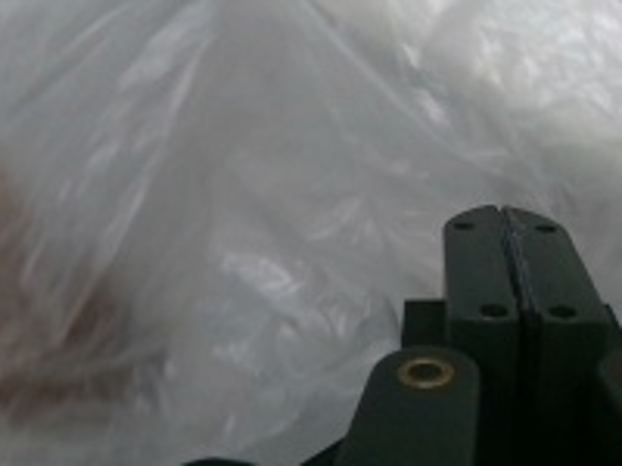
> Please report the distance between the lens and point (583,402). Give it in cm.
7.3 centimeters.
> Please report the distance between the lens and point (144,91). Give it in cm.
17.4 centimeters.
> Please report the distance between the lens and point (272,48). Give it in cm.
17.4 centimeters.
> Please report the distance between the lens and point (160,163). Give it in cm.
16.0 centimeters.
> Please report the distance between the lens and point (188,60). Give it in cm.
17.5 centimeters.
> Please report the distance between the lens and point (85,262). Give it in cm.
14.7 centimeters.
